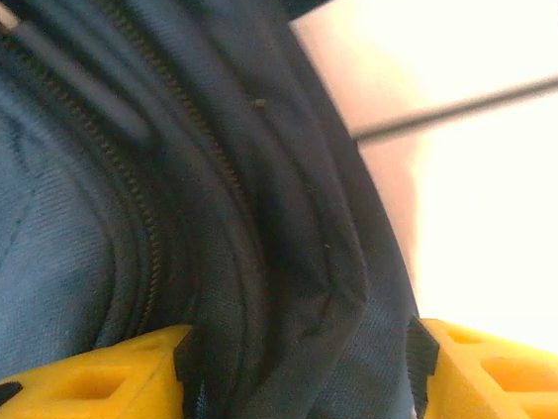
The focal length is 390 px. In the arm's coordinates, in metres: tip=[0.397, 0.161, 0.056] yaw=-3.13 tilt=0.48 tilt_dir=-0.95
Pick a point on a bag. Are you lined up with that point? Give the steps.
Bag: pixel (173, 177)
Spot straight below the gripper: (304, 341)
Error right in the image ≈ -0.029 m
Error up in the image ≈ 0.040 m
Image right, in the arm's axes = (cos(yaw), sin(yaw)) = (cos(-3.13), sin(-3.13)) = (-1.000, -0.012)
Image up, in the arm's axes = (-sin(yaw), cos(yaw)) = (0.012, -1.000)
Move = error right × image right + error up × image up = -0.029 × (-1.000, -0.012) + 0.040 × (0.012, -1.000) = (0.029, -0.040) m
New position = tip + move = (0.397, 0.161) + (0.029, -0.040) = (0.426, 0.121) m
Distance to move = √(0.029² + (-0.040)²) = 0.049 m
Lined up (within 0.02 m)? 0.049 ≥ 0.02, so no
